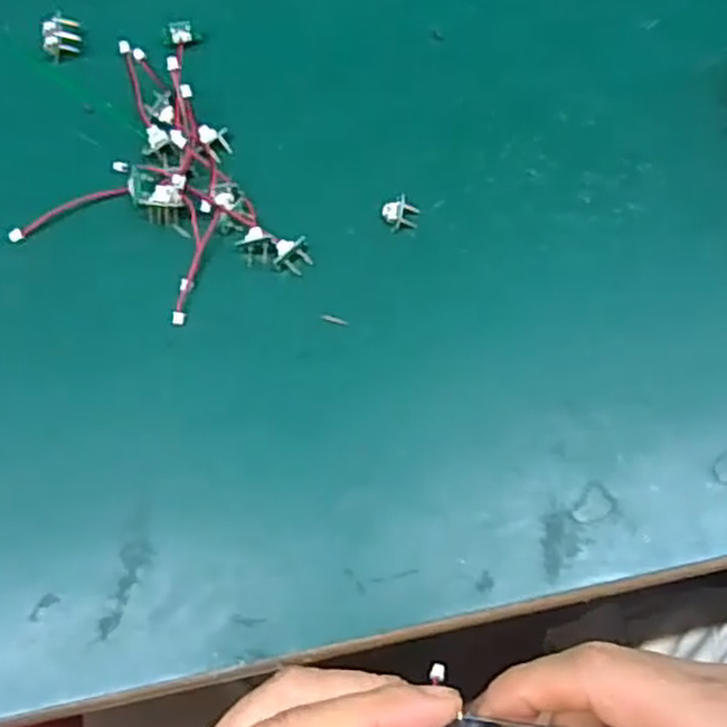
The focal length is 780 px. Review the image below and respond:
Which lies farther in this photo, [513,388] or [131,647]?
[513,388]

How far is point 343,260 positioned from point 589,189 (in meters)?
0.112

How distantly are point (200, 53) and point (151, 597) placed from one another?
0.241 m

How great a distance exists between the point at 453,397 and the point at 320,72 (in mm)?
163

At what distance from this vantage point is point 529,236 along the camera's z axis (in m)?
0.338

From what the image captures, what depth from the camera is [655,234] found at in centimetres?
33.7

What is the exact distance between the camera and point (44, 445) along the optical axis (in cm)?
31.5

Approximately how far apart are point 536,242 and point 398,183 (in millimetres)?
64

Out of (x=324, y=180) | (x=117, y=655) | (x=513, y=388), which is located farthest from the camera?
(x=324, y=180)

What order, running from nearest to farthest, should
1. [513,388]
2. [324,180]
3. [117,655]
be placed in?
[117,655] → [513,388] → [324,180]

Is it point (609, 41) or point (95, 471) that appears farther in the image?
point (609, 41)

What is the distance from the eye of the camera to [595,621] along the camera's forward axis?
0.652m

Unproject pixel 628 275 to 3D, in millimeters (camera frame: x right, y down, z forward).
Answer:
(111, -36, 329)

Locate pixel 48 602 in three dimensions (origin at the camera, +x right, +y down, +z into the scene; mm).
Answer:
(-117, 89, 289)

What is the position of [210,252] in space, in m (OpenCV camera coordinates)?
(-0.063, -0.045, 0.335)

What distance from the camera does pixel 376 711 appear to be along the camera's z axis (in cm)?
21.0

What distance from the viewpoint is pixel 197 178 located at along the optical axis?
344 mm

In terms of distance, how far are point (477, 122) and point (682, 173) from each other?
0.306ft

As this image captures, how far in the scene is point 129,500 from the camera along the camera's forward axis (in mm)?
299

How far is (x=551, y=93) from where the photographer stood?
1.188 ft

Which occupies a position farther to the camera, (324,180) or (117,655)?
(324,180)

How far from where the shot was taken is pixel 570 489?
298 millimetres

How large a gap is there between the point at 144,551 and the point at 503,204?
20.5cm
